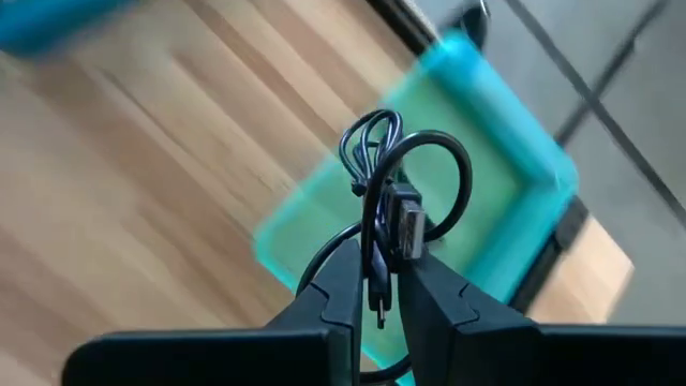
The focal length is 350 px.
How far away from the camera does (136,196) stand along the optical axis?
0.876 feet

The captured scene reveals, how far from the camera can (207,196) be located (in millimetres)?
284

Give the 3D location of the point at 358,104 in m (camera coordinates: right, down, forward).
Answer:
(0.009, -0.086, 0.339)

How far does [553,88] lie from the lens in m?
1.58

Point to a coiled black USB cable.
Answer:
(399, 204)

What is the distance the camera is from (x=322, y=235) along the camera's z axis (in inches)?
12.22

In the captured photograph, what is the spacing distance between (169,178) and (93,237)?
67 millimetres

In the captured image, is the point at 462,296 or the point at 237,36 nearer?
the point at 462,296

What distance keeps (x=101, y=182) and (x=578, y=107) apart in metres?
1.89

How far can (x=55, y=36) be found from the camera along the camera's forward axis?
0.795ft

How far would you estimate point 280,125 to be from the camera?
31.1 centimetres

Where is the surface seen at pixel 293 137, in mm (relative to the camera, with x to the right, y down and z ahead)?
(-51, -50, 314)

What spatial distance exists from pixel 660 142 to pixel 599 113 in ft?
1.45

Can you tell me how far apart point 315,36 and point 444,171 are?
183mm

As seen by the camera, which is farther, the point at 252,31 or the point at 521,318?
the point at 252,31

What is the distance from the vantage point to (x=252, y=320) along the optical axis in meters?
0.28

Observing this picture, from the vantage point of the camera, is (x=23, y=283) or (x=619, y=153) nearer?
(x=23, y=283)

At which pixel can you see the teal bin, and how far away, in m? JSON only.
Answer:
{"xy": [526, 183], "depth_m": 0.370}

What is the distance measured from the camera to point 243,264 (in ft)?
0.94
